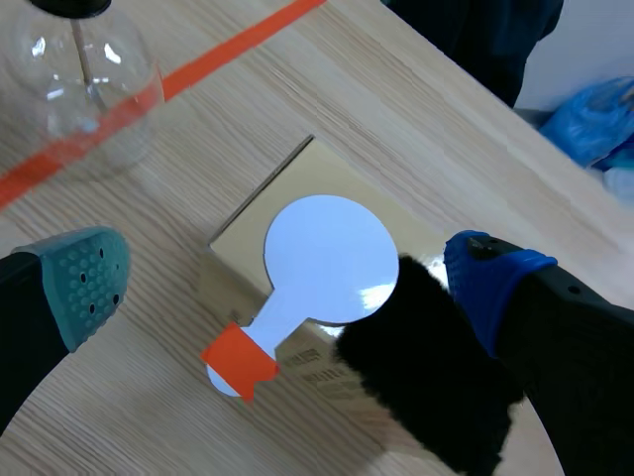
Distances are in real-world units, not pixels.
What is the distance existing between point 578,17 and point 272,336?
150.1 centimetres

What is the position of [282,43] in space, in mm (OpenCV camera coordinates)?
(-42, -202, 404)

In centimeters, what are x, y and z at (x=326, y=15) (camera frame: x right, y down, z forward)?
(0.4, -25.3, 44.2)

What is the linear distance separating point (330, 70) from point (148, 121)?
20.8 cm

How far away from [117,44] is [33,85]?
0.055m

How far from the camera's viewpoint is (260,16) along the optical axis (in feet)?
1.343

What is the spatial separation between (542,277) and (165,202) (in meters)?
0.279

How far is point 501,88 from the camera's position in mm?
583

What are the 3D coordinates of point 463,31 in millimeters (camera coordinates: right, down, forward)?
(191, -279, 523)

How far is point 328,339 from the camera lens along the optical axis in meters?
0.192

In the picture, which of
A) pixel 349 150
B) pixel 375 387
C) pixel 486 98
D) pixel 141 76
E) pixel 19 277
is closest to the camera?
pixel 19 277

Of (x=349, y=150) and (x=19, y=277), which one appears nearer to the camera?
(x=19, y=277)

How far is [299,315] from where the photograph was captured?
0.621 feet

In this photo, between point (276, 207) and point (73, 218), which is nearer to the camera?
point (276, 207)

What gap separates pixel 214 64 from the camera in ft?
1.198

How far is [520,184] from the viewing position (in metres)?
0.430

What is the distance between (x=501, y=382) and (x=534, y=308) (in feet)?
0.466

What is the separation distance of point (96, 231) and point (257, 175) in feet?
0.791

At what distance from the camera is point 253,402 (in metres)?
0.267

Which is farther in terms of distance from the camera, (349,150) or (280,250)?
(349,150)

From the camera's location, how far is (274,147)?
35.0 cm

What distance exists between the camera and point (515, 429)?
310 mm

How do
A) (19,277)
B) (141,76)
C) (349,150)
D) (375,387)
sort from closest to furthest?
(19,277)
(375,387)
(141,76)
(349,150)
